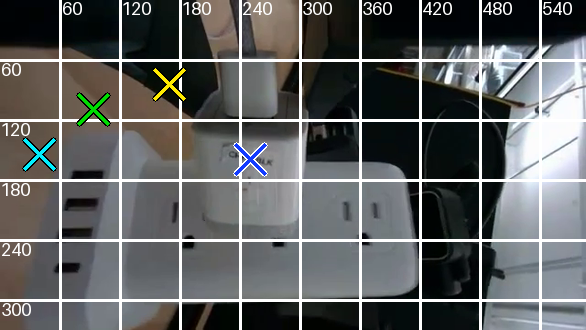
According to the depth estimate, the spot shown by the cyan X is 22 centimetres from the camera.
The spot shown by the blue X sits 8 centimetres from the camera.
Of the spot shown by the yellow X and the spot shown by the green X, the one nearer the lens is the spot shown by the yellow X.
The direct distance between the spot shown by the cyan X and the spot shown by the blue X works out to 22 centimetres.
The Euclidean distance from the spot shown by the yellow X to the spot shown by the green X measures 22 centimetres.
